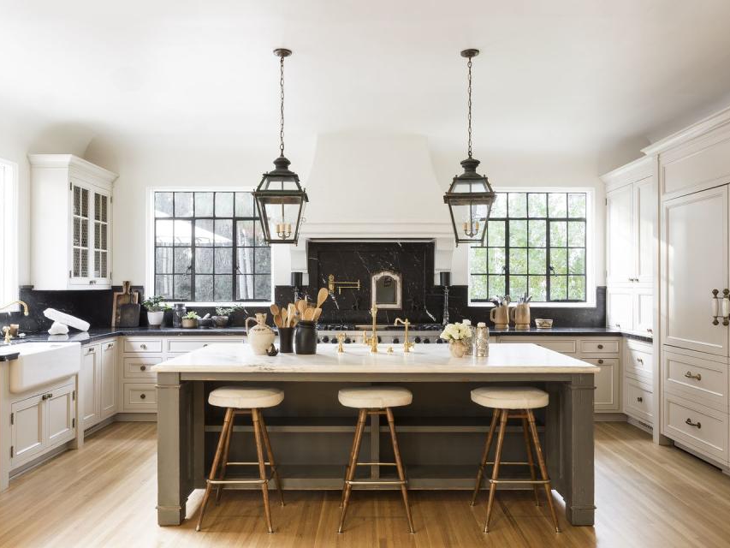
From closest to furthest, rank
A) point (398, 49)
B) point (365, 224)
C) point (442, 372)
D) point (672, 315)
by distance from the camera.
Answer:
point (442, 372) < point (398, 49) < point (672, 315) < point (365, 224)

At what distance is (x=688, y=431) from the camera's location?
433 cm

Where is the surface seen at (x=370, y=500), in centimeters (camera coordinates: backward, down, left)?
(-345, 138, -3)

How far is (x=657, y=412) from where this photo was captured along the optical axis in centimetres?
472

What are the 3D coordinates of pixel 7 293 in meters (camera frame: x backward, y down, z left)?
(-5.03, 0.17, 3.18)

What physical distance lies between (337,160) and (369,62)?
1732 millimetres

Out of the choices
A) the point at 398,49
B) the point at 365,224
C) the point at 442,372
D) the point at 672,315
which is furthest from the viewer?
the point at 365,224

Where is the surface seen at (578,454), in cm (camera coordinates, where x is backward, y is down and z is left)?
(-316, 100, -119)

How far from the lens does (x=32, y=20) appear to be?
130 inches

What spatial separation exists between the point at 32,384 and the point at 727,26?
5.04 meters

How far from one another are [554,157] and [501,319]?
1.88 meters

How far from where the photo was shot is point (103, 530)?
10.1 feet

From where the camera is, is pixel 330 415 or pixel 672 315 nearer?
pixel 330 415

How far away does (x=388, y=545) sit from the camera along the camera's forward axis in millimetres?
2867

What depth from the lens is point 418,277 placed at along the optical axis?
243 inches

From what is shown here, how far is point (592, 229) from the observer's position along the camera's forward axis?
620 centimetres

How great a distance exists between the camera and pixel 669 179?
15.0 ft

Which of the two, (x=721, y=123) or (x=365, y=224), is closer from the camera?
(x=721, y=123)

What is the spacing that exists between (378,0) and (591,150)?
389cm

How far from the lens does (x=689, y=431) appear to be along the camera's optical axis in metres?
4.32

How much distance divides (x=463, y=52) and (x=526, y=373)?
83.2 inches

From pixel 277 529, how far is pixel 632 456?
288 centimetres

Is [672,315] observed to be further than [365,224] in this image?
No
